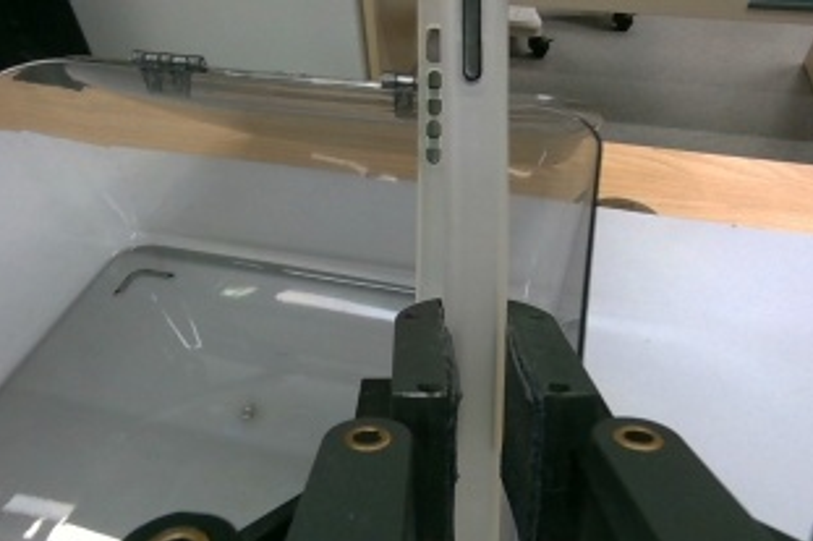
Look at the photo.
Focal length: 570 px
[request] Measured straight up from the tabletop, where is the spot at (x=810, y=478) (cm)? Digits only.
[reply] 0.0
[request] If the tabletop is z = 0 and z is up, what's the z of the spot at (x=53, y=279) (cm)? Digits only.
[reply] 1.5
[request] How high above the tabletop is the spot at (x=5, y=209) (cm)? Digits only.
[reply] 5.7
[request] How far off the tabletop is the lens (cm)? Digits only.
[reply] 19.8
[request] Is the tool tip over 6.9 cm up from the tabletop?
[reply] Yes.
